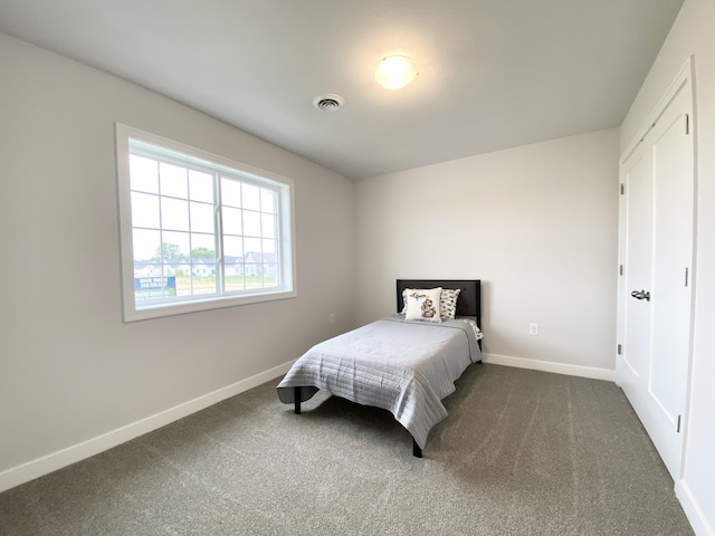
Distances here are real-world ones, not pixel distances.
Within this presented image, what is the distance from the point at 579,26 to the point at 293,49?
4.93ft

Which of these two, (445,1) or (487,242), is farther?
(487,242)

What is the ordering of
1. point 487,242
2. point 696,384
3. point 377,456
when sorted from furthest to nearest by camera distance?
point 487,242, point 377,456, point 696,384

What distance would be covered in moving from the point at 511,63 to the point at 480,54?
0.22m

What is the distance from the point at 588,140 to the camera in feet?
9.12

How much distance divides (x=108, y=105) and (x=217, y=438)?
224 centimetres

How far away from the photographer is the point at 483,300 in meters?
3.31

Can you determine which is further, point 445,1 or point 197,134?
point 197,134

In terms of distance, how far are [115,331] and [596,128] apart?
415cm

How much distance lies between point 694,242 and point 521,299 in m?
1.89

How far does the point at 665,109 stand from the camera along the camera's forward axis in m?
1.64

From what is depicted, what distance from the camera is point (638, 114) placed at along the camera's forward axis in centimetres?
212

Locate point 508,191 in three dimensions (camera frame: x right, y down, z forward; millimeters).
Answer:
(1606, -812, 3150)

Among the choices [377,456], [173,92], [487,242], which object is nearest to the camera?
[377,456]

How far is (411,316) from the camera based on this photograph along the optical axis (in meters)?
3.19

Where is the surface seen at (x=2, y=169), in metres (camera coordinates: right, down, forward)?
(-1.81, -0.51, 1.52)

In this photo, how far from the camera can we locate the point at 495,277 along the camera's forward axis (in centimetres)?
325

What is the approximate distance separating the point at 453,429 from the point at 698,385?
125 centimetres

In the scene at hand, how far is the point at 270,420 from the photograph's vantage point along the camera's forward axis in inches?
85.0

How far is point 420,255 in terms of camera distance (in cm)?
370

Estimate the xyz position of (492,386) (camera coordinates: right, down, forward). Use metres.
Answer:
(1.21, 1.07, 2.67)

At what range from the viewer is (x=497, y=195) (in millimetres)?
3207
